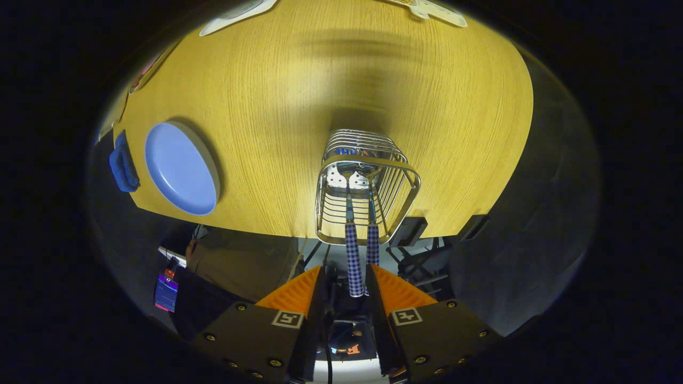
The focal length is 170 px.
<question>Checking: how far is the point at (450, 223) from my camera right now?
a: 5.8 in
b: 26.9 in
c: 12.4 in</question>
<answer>c</answer>
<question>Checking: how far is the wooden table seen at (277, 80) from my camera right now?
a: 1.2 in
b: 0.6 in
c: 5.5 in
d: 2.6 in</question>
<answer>c</answer>
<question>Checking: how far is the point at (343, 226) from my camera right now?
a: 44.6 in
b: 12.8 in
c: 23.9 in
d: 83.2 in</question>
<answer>b</answer>
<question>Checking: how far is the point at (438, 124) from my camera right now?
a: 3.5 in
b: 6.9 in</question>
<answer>b</answer>
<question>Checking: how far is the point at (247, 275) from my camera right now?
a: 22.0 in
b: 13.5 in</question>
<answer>b</answer>
